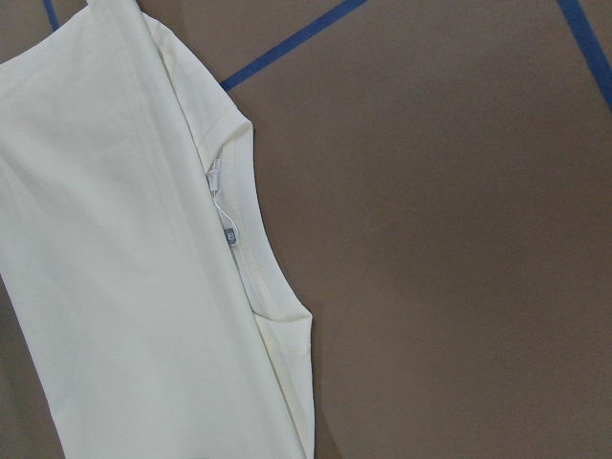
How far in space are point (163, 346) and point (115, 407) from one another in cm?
9.0

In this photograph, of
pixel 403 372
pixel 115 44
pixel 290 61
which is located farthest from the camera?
pixel 115 44

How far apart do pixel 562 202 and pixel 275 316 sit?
21.7 cm

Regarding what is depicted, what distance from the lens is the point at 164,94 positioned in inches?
15.36

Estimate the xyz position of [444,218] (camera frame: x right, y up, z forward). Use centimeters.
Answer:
(9.4, 0.7, 30.2)

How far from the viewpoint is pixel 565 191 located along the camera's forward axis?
0.895ft

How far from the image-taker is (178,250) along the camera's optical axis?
389 millimetres

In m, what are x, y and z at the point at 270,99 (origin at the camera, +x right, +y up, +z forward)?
(-0.030, 0.102, 0.353)

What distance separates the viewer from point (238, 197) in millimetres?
364

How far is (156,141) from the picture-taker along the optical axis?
0.396m

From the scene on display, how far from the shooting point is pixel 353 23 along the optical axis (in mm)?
324

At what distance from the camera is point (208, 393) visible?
381 mm

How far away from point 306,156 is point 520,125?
5.89 inches

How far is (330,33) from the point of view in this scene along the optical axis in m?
0.331

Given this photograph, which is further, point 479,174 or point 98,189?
point 98,189

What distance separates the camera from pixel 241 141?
36.1cm

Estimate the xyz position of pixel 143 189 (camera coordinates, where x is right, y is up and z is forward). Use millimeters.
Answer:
(-149, 35, 403)

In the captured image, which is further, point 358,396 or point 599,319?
point 358,396

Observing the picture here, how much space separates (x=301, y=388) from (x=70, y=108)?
350 mm

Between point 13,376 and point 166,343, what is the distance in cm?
22.8

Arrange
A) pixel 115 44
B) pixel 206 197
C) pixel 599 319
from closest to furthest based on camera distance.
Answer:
pixel 599 319
pixel 206 197
pixel 115 44

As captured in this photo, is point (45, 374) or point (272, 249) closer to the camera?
point (272, 249)

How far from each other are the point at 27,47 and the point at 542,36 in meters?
0.491
